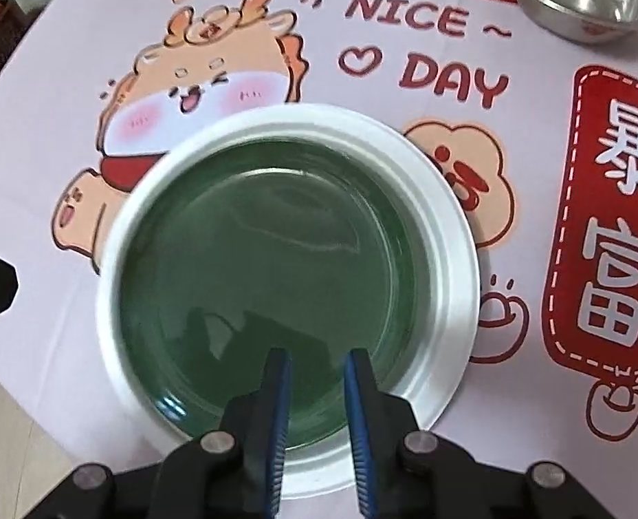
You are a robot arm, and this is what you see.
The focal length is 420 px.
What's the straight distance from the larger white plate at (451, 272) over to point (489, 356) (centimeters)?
5.1

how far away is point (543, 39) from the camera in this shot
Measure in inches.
9.6

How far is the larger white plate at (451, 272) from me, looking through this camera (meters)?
0.202

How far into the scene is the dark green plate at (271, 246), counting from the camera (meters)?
0.237

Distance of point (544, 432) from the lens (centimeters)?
18.9

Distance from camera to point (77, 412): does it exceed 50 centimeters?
No.

